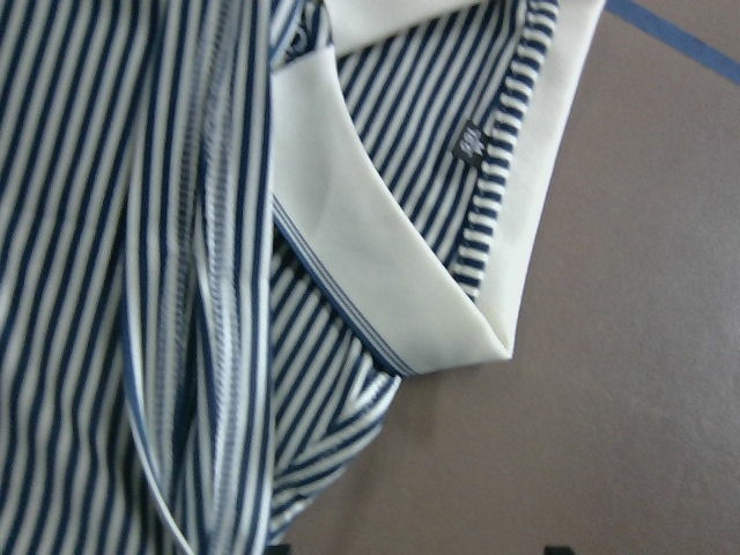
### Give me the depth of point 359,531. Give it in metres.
0.196

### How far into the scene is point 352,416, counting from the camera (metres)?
0.186

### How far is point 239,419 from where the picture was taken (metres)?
0.175

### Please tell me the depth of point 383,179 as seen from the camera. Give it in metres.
0.198

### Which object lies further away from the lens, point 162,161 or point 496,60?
point 496,60

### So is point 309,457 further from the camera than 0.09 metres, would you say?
Yes.

